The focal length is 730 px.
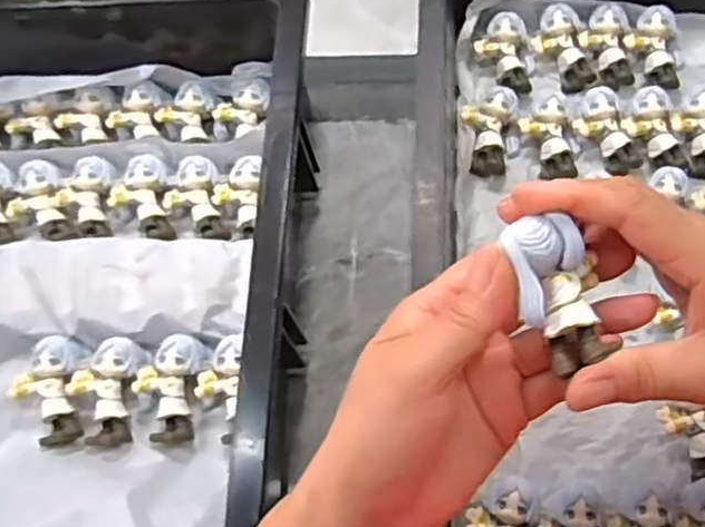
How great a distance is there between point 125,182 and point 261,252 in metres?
0.153

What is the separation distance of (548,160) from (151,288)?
10.28 inches

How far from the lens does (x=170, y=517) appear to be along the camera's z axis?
40.9cm

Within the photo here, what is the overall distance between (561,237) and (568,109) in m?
0.249

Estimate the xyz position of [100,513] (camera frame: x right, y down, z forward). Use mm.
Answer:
(-123, 129, 396)

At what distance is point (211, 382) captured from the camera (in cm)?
44.1

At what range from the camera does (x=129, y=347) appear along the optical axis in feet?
1.505

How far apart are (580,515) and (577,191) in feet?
0.625

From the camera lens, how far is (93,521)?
39.4cm

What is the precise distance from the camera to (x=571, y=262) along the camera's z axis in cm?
26.5

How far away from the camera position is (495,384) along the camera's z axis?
0.279 metres

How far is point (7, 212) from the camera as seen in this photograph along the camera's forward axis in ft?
1.684

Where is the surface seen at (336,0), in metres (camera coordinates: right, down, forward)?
(-0.005, -0.200, 0.589)

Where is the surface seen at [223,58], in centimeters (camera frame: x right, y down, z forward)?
(-8.1, -14.0, 54.2)

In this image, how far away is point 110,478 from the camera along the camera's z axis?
1.359 feet

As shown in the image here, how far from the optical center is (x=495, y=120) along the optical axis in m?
0.483
